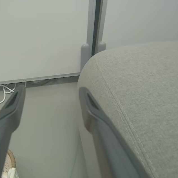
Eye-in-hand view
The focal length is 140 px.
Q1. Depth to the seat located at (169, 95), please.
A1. I'd estimate 23.1 cm.

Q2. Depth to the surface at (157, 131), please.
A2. I'd estimate 19.5 cm.

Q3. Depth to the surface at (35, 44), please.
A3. I'd estimate 59.0 cm.

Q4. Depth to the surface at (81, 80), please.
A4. I'd estimate 39.2 cm.

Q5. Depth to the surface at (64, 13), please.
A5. I'd estimate 54.7 cm.

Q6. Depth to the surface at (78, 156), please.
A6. I'd estimate 50.5 cm.

